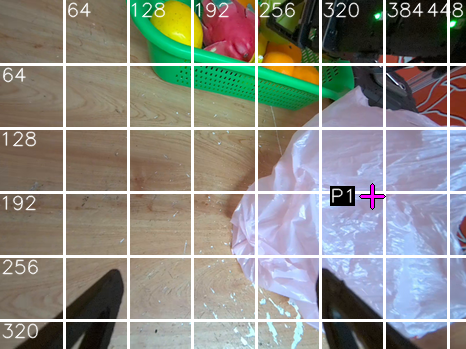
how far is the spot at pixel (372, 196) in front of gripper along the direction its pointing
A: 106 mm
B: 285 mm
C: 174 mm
A
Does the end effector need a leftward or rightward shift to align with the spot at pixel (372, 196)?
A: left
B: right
B
